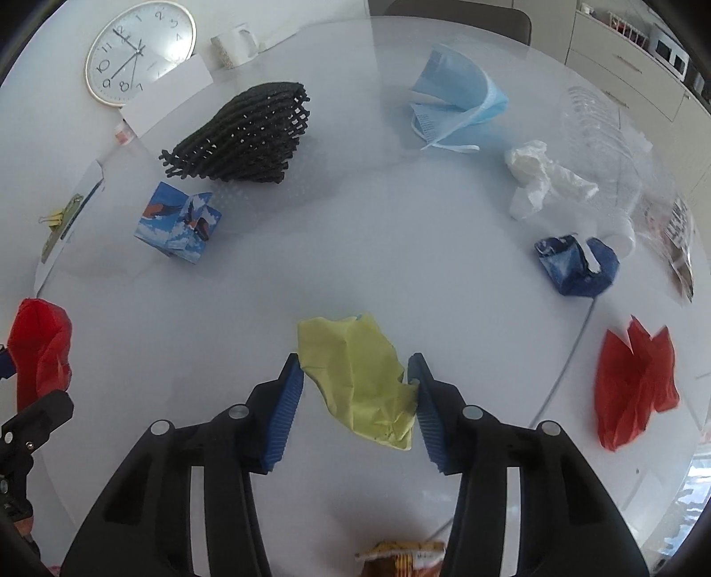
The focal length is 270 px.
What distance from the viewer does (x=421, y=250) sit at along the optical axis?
16.7 cm

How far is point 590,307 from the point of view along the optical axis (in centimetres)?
13.5

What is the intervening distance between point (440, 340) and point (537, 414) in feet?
0.250

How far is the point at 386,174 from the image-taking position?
19.6cm

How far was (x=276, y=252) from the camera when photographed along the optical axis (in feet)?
0.597

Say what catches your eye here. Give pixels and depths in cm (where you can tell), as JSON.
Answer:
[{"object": "white tissue", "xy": [542, 178], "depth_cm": 14.6}, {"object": "light blue face mask", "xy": [457, 102], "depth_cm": 19.1}, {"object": "dark blue wad", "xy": [577, 266], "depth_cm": 13.0}, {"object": "folded blue printed paper", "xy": [177, 227], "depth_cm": 17.3}, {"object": "black foam net", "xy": [249, 138]}, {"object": "white table", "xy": [400, 222], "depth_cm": 17.8}]

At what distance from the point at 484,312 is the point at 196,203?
0.700ft

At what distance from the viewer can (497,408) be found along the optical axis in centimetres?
12.5

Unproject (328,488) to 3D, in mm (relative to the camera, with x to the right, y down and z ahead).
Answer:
(-15, 107, 121)

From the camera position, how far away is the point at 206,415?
5.69 inches

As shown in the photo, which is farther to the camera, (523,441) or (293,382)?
(293,382)

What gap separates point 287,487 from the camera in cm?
12.3

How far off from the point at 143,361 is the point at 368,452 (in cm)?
18.2

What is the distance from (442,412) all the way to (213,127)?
220mm

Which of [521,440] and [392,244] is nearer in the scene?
[521,440]

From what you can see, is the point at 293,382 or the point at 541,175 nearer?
the point at 293,382

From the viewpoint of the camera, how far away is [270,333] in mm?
160

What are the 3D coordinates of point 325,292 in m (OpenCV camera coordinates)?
(-0.018, 0.000, 0.165)
